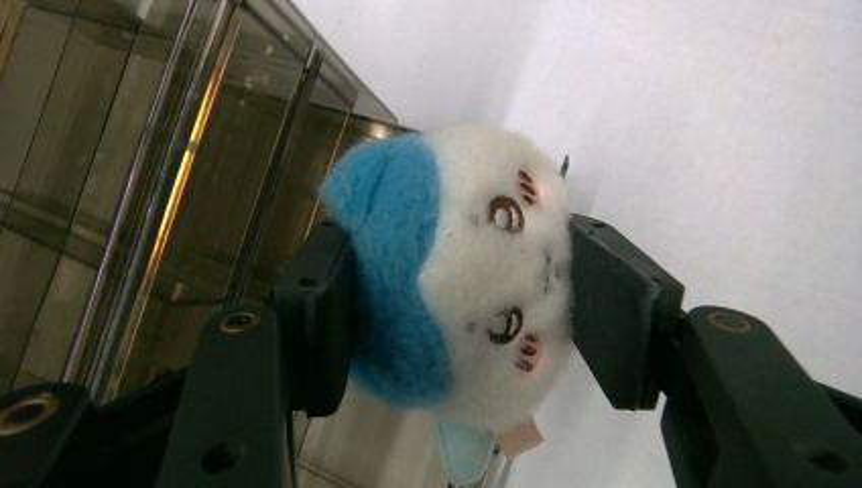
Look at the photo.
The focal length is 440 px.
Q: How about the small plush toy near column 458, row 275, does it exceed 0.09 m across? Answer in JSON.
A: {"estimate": false}
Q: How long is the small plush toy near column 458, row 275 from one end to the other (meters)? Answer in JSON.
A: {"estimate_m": 0.069}
